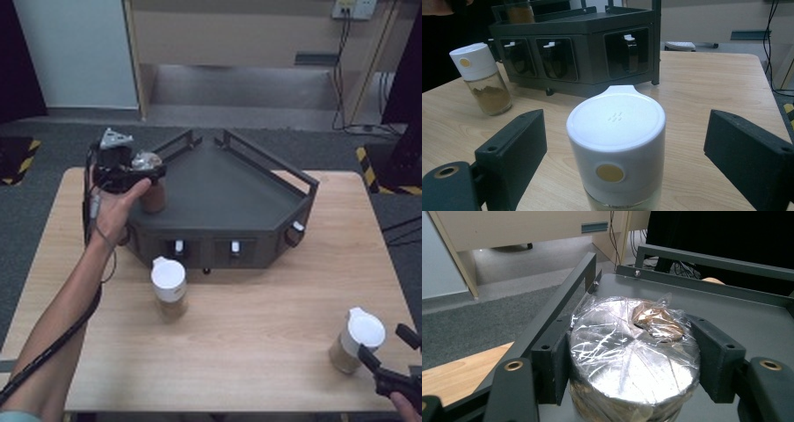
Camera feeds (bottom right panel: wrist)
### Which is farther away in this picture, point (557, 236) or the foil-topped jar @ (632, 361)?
Point (557, 236).

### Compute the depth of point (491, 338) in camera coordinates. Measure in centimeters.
113.2 cm.

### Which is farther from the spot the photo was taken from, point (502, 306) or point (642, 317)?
Point (502, 306).

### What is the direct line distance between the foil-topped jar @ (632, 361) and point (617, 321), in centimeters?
1.9 cm.

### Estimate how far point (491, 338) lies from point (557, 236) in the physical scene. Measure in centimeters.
82.7 cm.

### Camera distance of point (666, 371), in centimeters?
7.2 cm.

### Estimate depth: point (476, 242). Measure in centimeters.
115.3 cm.

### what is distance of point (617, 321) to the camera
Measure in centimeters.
8.5 cm.

